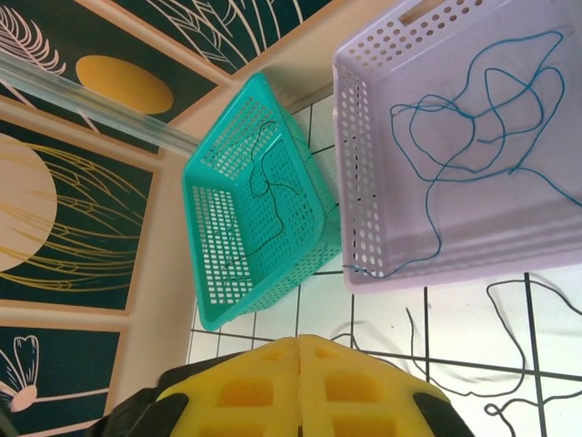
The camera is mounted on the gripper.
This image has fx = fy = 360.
### Calculate the distance from the point at (457,355) to the point at (390,373). [meters] Number only.
0.341

### The point at (457,355) and the point at (365,233): which of them is farther from the lens?
point at (365,233)

### The point at (207,206) — depth (meters)? Number only.
0.670

### Work out how far the point at (63,147) is from the camera's viewpoint. [meters] Number only.
0.697

### Which is farther out, the point at (390,373) or the point at (265,87)?
point at (265,87)

### what's the real distance the point at (265,87) to the point at (63,147)
[meters] Number only.
0.434

